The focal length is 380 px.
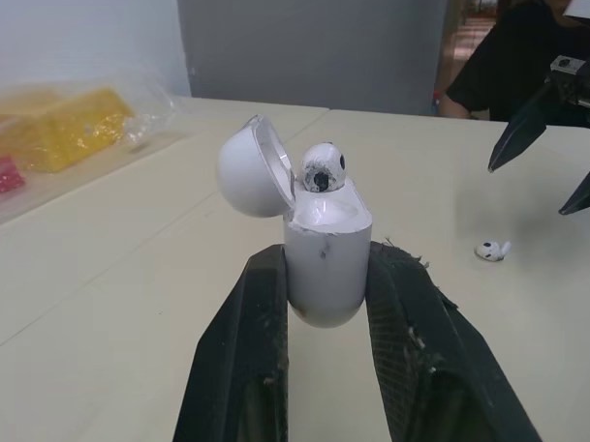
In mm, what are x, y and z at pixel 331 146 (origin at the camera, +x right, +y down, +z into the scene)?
(9, -17, 87)

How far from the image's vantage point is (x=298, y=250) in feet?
0.268

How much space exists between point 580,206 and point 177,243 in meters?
0.275

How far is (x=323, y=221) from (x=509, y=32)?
3.382ft

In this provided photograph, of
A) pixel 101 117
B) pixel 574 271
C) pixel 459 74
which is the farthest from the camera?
pixel 459 74

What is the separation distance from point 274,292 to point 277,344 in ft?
0.037

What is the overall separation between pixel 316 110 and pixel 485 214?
0.405 metres

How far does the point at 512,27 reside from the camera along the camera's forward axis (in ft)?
2.840

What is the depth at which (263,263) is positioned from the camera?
81 millimetres

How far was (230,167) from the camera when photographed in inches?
3.20

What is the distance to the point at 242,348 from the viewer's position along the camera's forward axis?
62 millimetres

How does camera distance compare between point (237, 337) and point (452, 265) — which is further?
point (452, 265)

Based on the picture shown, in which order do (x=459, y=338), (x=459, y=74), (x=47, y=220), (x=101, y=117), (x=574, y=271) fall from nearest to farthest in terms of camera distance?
(x=459, y=338) → (x=574, y=271) → (x=47, y=220) → (x=101, y=117) → (x=459, y=74)

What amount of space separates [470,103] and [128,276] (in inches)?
35.02

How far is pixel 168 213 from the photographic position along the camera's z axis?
34.8cm

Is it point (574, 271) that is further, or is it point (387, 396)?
point (574, 271)

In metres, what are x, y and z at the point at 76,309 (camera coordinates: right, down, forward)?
(-0.141, 0.057, 0.241)

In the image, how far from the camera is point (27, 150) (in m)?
0.428

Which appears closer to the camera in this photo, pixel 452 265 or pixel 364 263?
pixel 364 263

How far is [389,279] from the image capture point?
0.074 m

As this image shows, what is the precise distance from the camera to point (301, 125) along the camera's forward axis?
555mm

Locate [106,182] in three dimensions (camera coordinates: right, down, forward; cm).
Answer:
(-21.1, -4.3, 42.1)

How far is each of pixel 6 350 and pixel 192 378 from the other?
0.217 meters
